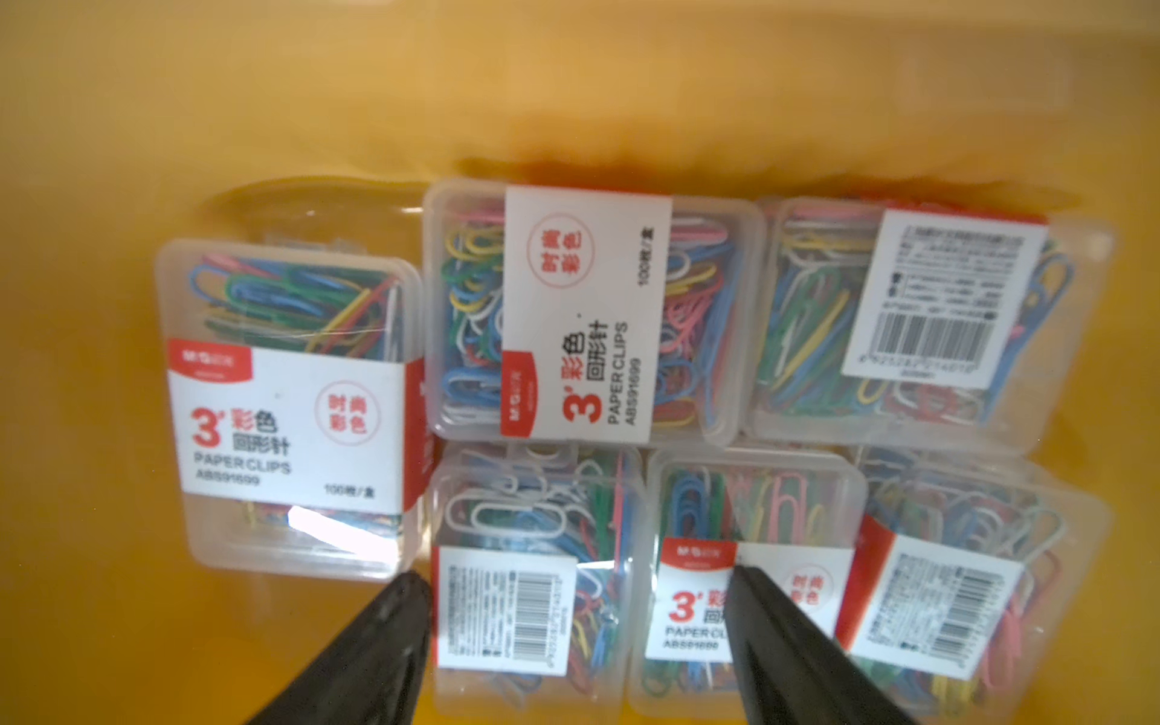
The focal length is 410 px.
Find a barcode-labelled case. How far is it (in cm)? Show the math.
Position in the image: (502, 615)
Edge pixels: (434, 583), (632, 583)
Span in pixels = 632 - 434 = 198 px
Physical span: about 4.6 cm
Depth = focal length * physical span / span in pixels = 410 * 4.6 / 198 = 9.5 cm
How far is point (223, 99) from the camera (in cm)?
7.8
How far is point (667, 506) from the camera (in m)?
0.094
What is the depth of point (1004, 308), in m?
0.083
